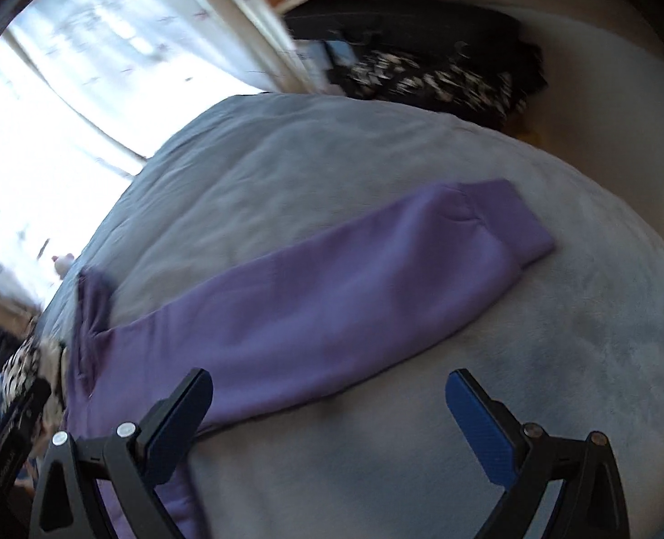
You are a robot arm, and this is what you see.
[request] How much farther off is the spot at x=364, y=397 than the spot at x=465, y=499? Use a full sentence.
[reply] The distance from the camera to the spot at x=364, y=397 minus the distance to the spot at x=465, y=499 comes out to 61 millimetres.
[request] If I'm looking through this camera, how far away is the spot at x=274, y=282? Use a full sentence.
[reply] Seen from the camera, the spot at x=274, y=282 lies at a depth of 246 millimetres.
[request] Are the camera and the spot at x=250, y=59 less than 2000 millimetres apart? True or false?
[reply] true
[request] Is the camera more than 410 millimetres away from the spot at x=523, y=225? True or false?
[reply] false
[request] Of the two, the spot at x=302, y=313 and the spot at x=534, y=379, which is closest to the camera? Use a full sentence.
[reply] The spot at x=302, y=313 and the spot at x=534, y=379 differ in depth, and the closer of them is the spot at x=534, y=379.
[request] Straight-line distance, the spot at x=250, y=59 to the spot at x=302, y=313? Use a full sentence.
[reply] Taking depth into account, the spot at x=250, y=59 and the spot at x=302, y=313 are 1070 millimetres apart.
